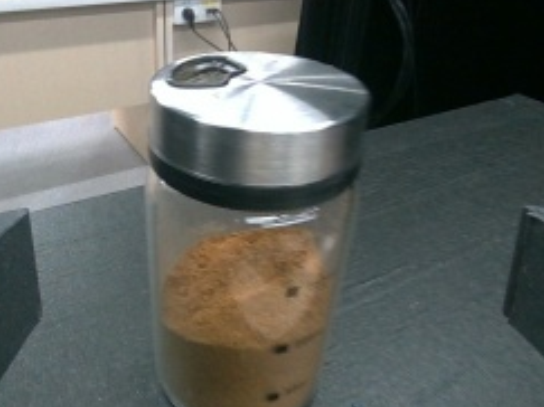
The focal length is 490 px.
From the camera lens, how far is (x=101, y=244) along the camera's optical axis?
41.3 cm

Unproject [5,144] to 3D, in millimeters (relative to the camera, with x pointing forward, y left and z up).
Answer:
(1930, 1121, 249)

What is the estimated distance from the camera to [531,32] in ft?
3.42

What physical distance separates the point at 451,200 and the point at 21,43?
1.30m

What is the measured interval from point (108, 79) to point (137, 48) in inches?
5.54

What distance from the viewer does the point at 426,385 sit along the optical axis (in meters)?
0.32

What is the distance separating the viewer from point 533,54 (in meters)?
1.05

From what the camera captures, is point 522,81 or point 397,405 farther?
point 522,81

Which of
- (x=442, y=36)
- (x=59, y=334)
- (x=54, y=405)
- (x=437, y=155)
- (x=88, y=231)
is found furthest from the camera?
(x=442, y=36)

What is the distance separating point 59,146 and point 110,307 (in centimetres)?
181.8

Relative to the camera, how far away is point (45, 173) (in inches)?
69.97

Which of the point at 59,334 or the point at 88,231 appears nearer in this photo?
the point at 59,334

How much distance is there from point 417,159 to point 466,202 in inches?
3.68

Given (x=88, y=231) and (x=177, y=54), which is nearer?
(x=88, y=231)

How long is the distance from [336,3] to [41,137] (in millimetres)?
1415

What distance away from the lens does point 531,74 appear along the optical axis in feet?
3.52

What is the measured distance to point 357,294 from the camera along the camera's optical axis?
38.3 cm

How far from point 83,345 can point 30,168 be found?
169.7 centimetres

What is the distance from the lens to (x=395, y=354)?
0.34 metres

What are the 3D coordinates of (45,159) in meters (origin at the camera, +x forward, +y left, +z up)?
(1.861, 0.908, 0.175)

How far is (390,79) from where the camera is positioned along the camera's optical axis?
1334mm

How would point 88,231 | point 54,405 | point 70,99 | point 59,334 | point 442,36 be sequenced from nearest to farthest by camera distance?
point 54,405
point 59,334
point 88,231
point 442,36
point 70,99

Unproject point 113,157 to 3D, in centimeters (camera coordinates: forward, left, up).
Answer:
(192.9, 65.3, 18.8)
